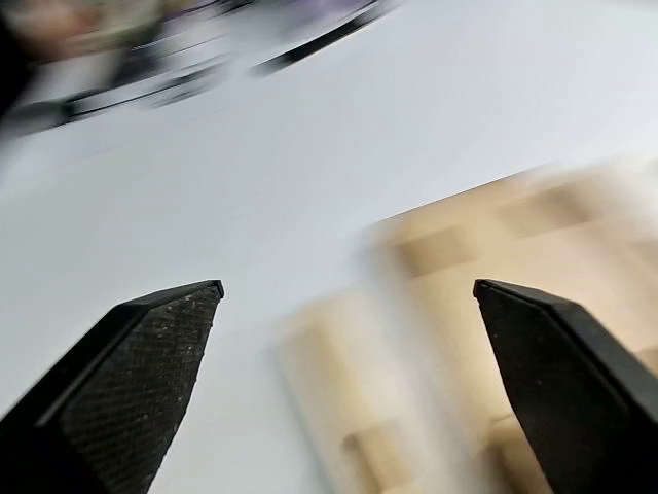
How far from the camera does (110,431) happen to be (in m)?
0.06

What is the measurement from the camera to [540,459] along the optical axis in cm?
6.8

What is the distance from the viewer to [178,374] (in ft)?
0.25

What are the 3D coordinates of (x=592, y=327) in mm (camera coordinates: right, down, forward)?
(50, 12, 61)

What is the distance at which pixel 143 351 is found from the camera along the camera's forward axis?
0.208 feet

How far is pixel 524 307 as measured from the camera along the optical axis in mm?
73

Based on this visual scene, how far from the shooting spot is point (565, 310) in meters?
0.07

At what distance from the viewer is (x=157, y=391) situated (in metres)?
0.07

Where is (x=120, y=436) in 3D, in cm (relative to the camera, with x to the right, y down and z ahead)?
(-4.0, 3.1, 5.7)

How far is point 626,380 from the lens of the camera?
5.1 cm

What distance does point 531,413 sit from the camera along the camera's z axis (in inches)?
2.80

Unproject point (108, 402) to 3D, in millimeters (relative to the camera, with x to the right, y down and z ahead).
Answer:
(-40, 24, 55)

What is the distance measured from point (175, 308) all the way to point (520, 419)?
0.286 feet
